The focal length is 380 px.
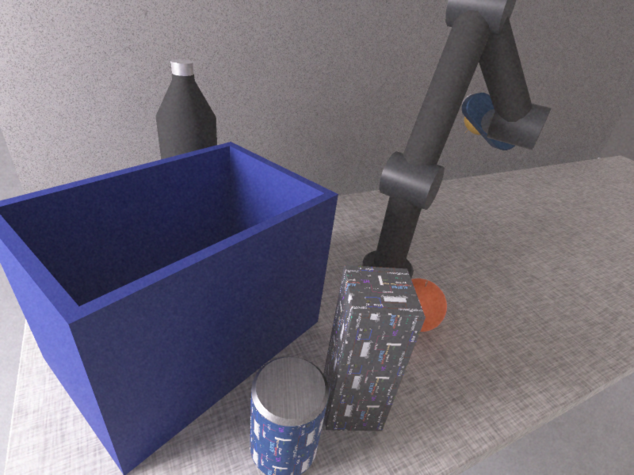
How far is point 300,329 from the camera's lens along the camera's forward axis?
55.0cm

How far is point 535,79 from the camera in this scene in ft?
3.661

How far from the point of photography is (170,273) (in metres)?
0.314

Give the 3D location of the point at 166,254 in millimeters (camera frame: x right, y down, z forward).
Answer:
(-214, 24, 544)

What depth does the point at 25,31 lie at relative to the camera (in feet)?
1.875

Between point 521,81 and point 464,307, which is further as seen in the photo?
point 464,307

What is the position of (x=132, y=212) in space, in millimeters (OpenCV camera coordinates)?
(-227, -31, 474)

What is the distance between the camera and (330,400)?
1.407ft

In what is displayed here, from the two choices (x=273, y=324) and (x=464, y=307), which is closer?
(x=273, y=324)

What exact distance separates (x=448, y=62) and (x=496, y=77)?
3.73 inches

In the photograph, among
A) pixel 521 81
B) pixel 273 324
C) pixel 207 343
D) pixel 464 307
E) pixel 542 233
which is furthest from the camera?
pixel 542 233

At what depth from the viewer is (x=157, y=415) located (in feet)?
1.252

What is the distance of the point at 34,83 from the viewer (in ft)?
2.001

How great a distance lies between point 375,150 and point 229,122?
15.41 inches

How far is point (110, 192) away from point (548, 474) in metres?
1.588

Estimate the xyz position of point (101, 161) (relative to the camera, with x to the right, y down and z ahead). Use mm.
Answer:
(-403, -143, 717)

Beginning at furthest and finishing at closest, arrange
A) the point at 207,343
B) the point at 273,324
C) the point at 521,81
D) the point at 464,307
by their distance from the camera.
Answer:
the point at 464,307
the point at 521,81
the point at 273,324
the point at 207,343

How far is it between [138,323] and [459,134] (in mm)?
1032

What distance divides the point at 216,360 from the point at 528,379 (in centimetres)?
42.9

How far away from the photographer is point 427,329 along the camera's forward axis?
56.2 cm

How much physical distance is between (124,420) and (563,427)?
1.661m

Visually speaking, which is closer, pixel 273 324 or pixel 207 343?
pixel 207 343

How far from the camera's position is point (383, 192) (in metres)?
0.586
